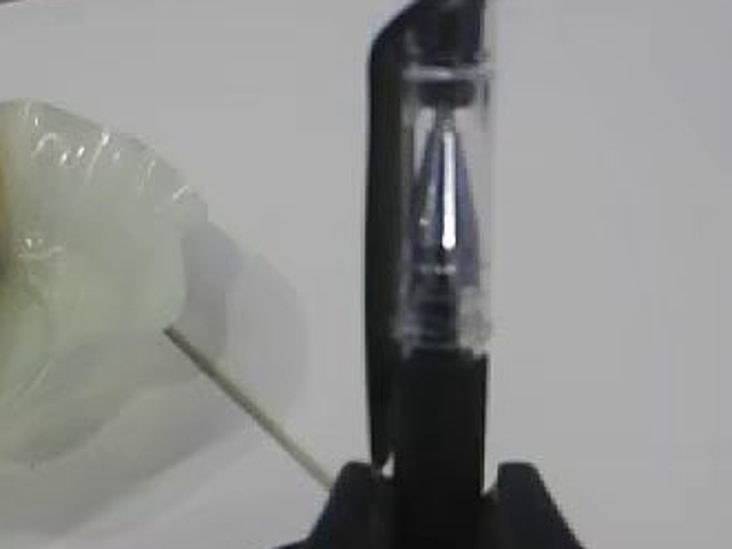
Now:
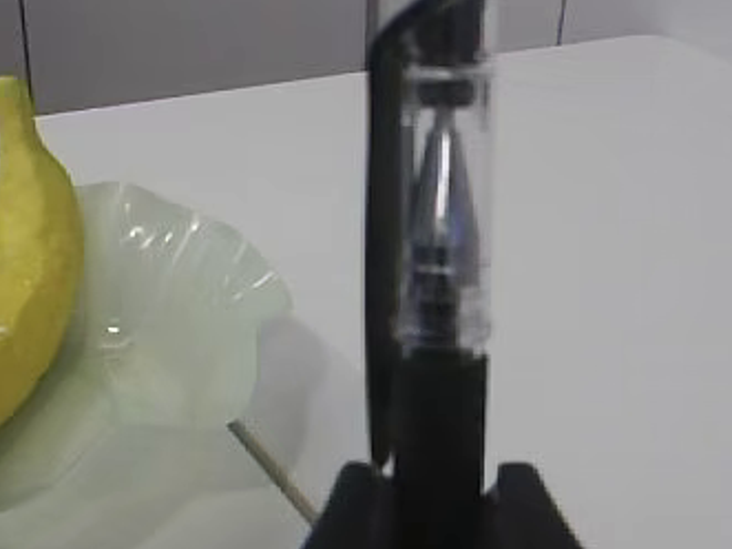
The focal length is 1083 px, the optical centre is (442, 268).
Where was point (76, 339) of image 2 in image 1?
[2, 250]
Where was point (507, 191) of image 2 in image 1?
hidden
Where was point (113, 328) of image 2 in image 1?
[37, 240]
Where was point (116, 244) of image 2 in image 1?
[28, 158]
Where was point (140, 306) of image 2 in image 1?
[60, 219]
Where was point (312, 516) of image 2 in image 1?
[244, 400]
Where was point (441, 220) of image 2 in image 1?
moved
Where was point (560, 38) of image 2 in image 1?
out of view
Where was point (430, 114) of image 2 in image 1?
moved
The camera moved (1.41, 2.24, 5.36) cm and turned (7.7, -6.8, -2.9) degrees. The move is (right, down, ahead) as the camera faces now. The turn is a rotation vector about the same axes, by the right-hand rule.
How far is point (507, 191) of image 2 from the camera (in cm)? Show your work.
In image 1: hidden, so can't triangulate
Depth ≈ 66.9 cm
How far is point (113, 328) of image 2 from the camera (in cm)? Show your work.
In image 1: (37, 240)
Lens distortion: small
Corrected for the turn = (37, 240) rotated by (-7.7, 6.8, 2.9) degrees = (175, 368)
Shift in x = 175 - 113 = 62 px
Pixels from centre = 175 - 442 = -267 px
Depth = (focal length · move right - pixels from centre · move ahead) / shift = (1083 · 1.41 - (-267) · 5.36) / 62 = (1527.03 - (-1431.12)) / 62 = 2958.15 / 62 = 47.7 cm
